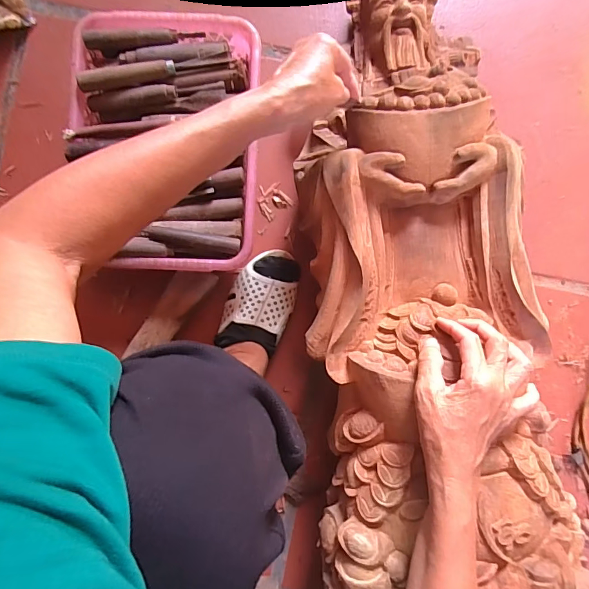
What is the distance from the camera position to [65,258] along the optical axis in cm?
25.6

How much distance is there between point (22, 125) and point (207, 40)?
12.12 inches

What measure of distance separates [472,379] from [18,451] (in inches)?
12.93

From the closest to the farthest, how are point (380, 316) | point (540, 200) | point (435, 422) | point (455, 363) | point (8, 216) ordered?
point (8, 216), point (435, 422), point (455, 363), point (380, 316), point (540, 200)

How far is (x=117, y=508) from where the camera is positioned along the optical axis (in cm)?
12.6

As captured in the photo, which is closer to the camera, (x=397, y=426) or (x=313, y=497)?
(x=397, y=426)

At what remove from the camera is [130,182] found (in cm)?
27.8

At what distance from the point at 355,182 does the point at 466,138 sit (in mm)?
119

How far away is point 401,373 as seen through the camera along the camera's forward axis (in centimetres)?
40.5

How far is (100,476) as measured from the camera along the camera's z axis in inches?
5.07

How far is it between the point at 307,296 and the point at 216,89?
0.30 metres

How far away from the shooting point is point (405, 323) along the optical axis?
1.421 feet

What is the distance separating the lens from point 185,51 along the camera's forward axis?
51.7 centimetres

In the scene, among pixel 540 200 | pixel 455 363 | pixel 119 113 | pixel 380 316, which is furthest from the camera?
pixel 540 200

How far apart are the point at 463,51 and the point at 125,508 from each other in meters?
0.60

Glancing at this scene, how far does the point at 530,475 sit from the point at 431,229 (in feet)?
0.86

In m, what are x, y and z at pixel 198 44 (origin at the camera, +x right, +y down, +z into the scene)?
(-0.122, -0.316, 0.518)

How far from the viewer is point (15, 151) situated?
60.8 centimetres

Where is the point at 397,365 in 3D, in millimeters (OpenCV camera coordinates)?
(105, 71, 415)

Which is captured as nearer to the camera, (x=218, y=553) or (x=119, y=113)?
(x=218, y=553)

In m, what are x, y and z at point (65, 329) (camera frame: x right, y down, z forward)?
(-0.110, 0.017, 0.197)

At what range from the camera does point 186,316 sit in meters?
0.56
